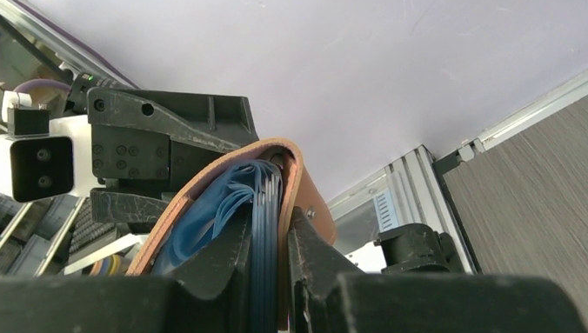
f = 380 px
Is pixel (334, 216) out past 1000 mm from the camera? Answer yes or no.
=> No
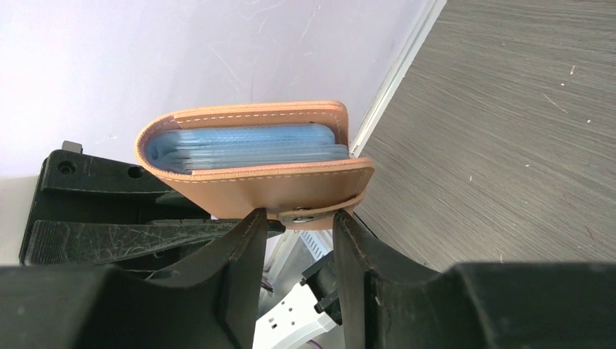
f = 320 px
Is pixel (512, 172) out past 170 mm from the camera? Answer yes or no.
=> Yes
